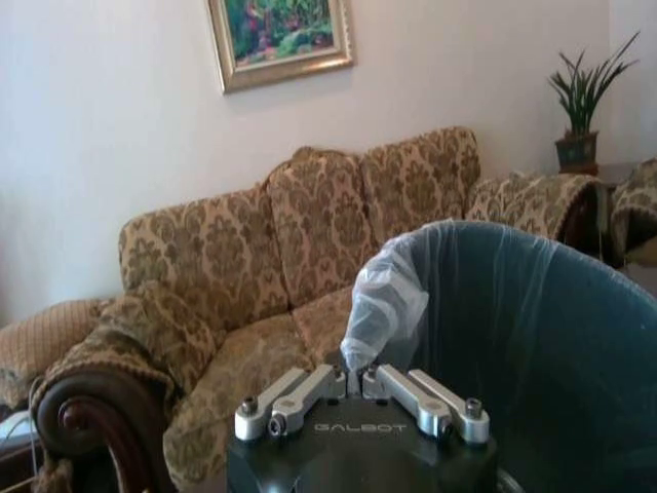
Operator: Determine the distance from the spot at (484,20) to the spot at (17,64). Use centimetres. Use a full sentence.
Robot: The Euclidean distance from the spot at (484,20) to the spot at (17,64) measures 275 cm.
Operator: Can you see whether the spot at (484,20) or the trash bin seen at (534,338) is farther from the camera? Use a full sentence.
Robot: Of the pair the spot at (484,20) and the trash bin seen at (534,338), the one farther out is the spot at (484,20).
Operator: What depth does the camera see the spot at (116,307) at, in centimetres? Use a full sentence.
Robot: The distance between the lens and the spot at (116,307) is 118 cm.
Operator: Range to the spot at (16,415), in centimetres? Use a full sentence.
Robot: From the lens, the spot at (16,415) is about 118 cm away.
